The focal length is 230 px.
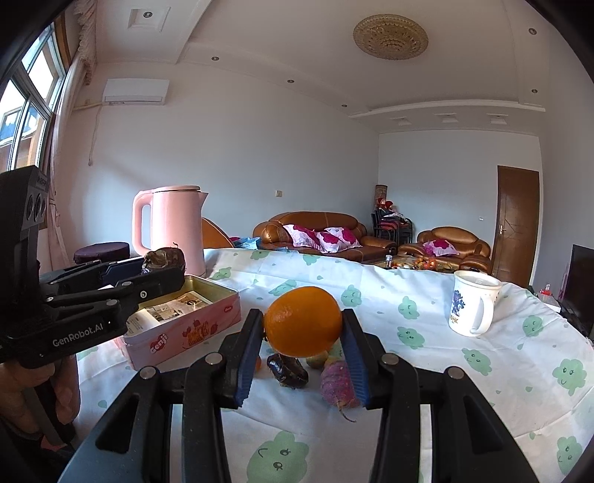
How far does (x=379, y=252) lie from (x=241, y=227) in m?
1.95

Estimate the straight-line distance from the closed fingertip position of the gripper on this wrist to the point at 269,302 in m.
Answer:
0.31

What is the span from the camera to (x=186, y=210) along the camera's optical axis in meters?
0.46

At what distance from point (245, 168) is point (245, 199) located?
40.5 centimetres

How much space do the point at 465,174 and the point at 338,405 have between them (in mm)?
4474

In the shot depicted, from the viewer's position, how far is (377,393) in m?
0.06

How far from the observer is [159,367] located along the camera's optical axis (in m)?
0.21

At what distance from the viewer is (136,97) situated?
1.52 m

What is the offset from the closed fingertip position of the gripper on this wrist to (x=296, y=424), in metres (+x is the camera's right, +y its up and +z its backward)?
(-0.004, -0.112, -0.032)

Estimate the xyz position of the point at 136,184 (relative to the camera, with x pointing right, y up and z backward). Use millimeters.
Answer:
(-1766, 772, -1913)

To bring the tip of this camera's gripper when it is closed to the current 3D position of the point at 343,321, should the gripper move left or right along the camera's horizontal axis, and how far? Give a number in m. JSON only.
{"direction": "right", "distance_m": 0.020}

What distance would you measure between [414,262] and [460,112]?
2.85 m

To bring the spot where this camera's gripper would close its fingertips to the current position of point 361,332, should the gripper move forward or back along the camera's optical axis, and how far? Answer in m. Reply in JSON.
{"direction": "back", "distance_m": 0.036}

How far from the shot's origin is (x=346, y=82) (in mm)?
2601

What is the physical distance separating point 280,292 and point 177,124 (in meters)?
2.62

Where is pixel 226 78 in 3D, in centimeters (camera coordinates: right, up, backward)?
(-96.9, 234.1, -221.3)

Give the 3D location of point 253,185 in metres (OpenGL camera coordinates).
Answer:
(-0.605, 0.921, -2.836)

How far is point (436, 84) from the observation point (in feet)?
6.92

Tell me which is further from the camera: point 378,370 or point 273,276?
point 273,276

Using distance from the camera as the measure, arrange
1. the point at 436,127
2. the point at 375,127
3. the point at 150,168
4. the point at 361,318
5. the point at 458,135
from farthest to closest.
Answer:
1. the point at 375,127
2. the point at 436,127
3. the point at 458,135
4. the point at 150,168
5. the point at 361,318

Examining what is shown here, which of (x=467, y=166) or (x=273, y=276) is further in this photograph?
(x=467, y=166)

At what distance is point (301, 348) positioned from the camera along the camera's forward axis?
0.10m

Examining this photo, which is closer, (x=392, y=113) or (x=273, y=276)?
(x=273, y=276)

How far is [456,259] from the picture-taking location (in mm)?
2707

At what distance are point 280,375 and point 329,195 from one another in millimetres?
3723

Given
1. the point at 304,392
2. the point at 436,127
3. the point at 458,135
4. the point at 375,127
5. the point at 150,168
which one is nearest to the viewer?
the point at 304,392

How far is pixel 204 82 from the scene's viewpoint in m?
2.06
